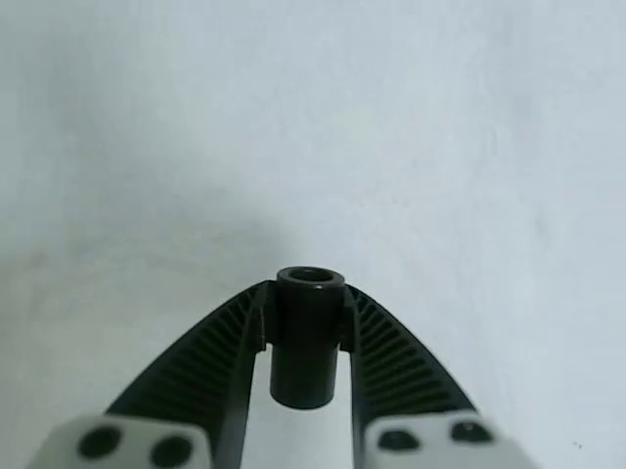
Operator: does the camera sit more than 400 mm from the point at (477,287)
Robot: No.
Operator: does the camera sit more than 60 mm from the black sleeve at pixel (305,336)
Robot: Yes.
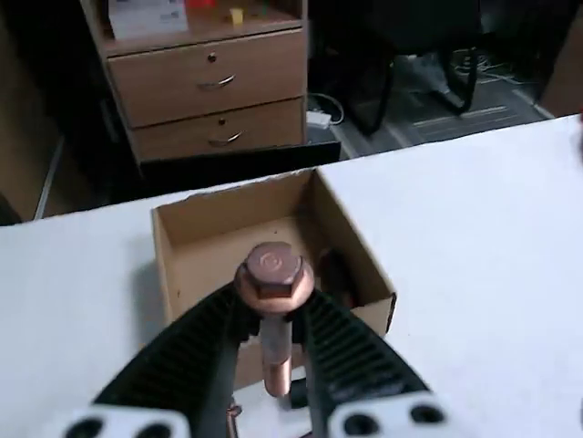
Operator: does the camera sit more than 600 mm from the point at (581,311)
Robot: No.
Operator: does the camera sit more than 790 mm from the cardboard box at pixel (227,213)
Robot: No.
